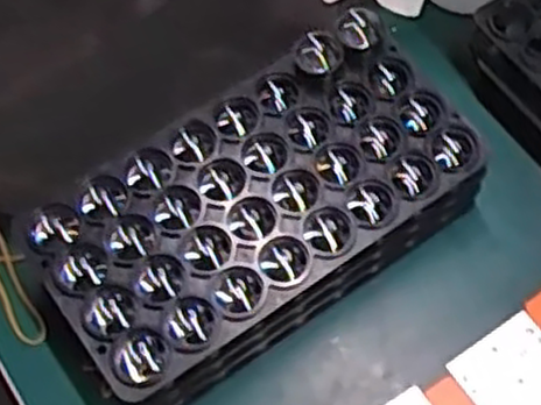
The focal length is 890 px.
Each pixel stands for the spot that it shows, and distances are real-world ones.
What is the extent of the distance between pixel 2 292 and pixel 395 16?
249 mm

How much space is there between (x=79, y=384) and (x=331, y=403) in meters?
0.117

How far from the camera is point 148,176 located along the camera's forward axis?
1.320ft

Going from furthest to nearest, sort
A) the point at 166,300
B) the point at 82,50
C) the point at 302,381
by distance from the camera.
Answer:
the point at 82,50 → the point at 302,381 → the point at 166,300

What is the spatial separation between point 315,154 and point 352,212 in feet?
0.108

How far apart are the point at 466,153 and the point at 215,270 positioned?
0.125m

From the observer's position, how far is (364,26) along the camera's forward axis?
0.414 metres

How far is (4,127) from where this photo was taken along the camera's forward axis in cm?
46.2

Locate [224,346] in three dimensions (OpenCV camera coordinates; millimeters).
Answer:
(-19, 60, 371)

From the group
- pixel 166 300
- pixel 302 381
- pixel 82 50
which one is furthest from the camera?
pixel 82 50

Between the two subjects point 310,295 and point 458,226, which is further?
point 458,226

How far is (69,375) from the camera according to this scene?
423mm

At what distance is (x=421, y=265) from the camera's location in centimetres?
43.5

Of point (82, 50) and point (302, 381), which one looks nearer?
point (302, 381)

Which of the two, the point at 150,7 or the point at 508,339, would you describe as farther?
the point at 150,7

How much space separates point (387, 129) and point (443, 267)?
0.077 metres

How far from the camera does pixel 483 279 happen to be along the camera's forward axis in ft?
1.416

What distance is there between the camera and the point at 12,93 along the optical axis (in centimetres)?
47.2

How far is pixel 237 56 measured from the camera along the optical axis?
0.478m

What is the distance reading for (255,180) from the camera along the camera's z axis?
0.397 m

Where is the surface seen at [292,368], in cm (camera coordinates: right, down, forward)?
(1.0, 7.9, 42.1)

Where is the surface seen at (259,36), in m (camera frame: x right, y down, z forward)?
(-0.006, -0.089, 0.480)

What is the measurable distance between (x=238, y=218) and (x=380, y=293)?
0.288 ft
